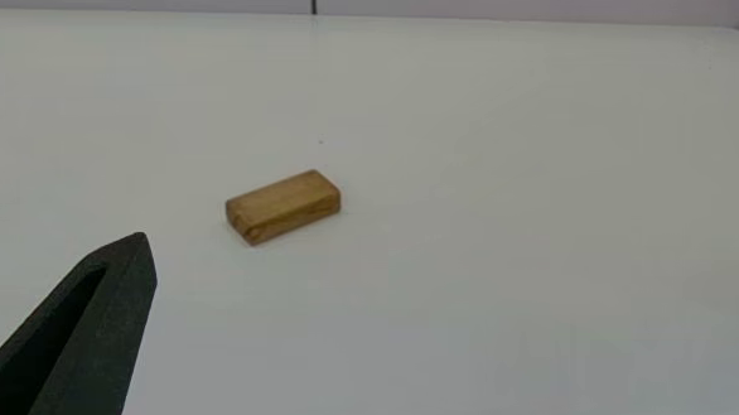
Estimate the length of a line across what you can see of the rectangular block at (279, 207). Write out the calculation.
Real size ≈ 7.0 cm
Edge pixels: (231, 226), (337, 186)
Size in the image = √((337 - 231)² + (226 - 186)²) = 113 px
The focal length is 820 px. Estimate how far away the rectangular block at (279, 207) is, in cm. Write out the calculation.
Distance from the camera = focal length · real size / size in the image = 820 · 7.0 / 113 = 50.8 cm
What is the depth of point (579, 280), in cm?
46.8
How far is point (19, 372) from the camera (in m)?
0.097
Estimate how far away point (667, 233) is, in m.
0.500
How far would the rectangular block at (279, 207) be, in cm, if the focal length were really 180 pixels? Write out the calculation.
Distance from the camera = focal length · real size / size in the image = 180 · 7.0 / 113 = 11.2 cm
